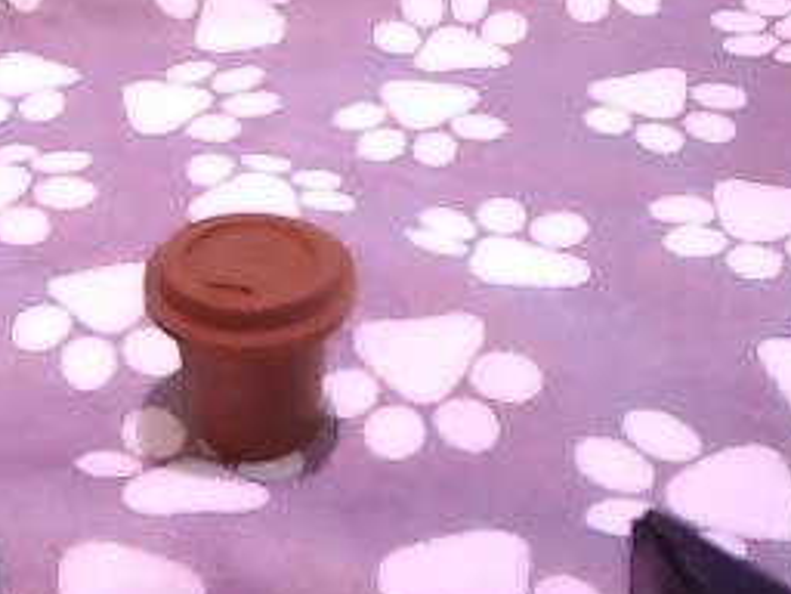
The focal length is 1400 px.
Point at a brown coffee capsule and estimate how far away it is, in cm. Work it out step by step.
Pixel: (251, 289)
Edges: (250, 215), (250, 459)
Span in the image = 459 - 215 = 244 px
Physical span ≈ 3.6 cm
Depth = focal length * physical span / span in the image = 1400 * 3.6 / 244 = 20.7 cm
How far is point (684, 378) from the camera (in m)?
0.220
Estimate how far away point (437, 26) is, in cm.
31.5
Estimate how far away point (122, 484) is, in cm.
20.2
